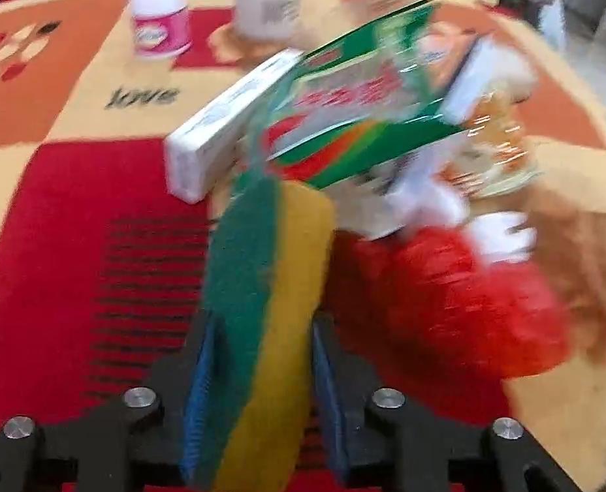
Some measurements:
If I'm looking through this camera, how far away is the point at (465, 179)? roughly 216 mm
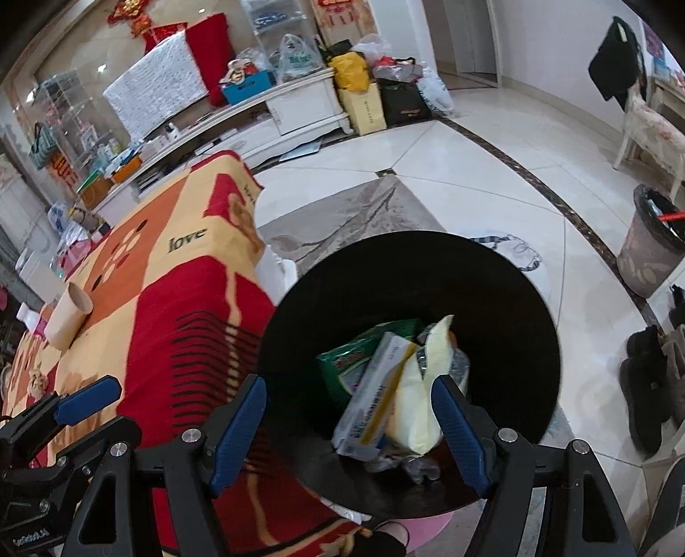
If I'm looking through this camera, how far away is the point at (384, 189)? roughly 1113 mm
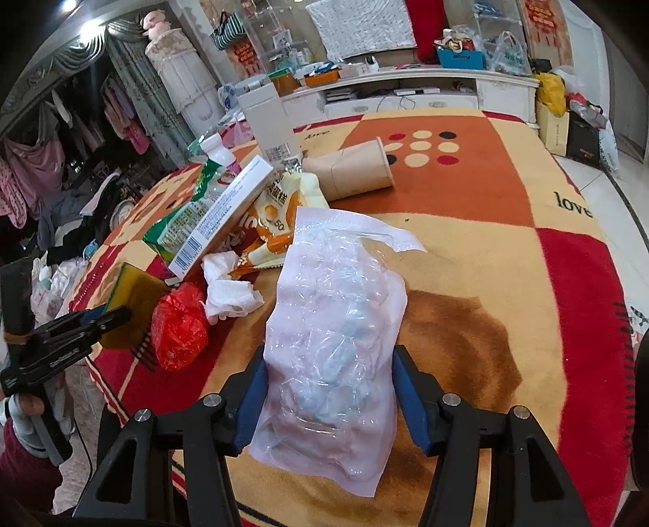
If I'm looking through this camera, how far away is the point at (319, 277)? roughly 100 mm
